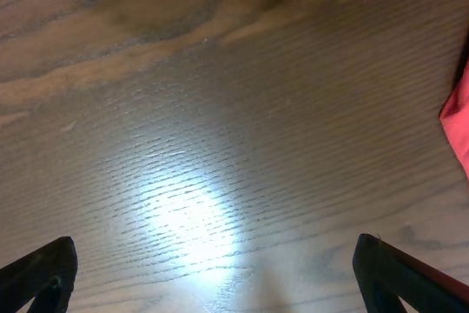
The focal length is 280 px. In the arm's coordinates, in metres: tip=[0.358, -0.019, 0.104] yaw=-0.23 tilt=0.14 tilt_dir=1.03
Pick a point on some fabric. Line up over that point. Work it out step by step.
Fabric: at (467, 113)
Where the gripper would land: (206, 156)
Gap right in the image ≈ 0.180 m
Gap up in the image ≈ 0.033 m
Image right, in the arm's axes = (cos(yaw), sin(yaw)) = (cos(-0.23), sin(-0.23)) = (0.974, -0.228)
Image up, in the arm's axes = (-sin(yaw), cos(yaw)) = (0.228, 0.974)
Move = gap right * image right + gap up * image up = 0.180 * (0.974, -0.228) + 0.033 * (0.228, 0.974) = (0.183, -0.009) m
Goal = tip + move = (0.358, -0.019) + (0.183, -0.009) = (0.541, -0.028) m
Distance to move = sqrt(0.183^2 + (-0.009)^2) = 0.183 m
Lined up already (within 0.02 m)? 0.183 >= 0.02, so no
